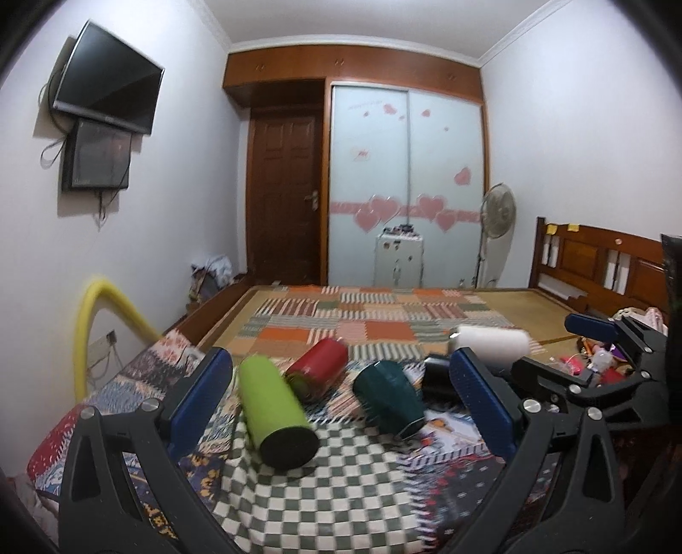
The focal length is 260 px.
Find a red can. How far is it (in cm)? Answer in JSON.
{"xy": [311, 376], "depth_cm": 32.1}
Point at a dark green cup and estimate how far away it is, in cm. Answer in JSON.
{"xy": [391, 405], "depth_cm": 25.9}
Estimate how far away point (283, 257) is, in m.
2.927
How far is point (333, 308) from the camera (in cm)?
119.9
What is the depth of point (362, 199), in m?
2.212
